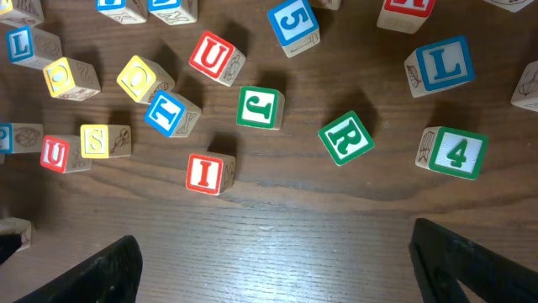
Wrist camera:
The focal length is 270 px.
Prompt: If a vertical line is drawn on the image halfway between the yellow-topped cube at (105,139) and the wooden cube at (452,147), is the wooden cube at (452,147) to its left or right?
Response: Right.

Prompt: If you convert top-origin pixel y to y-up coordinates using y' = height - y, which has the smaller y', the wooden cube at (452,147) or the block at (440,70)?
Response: The wooden cube.

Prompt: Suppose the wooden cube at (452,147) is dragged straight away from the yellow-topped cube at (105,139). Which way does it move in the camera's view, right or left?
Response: Right.

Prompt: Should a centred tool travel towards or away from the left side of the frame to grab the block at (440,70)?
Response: Away from.

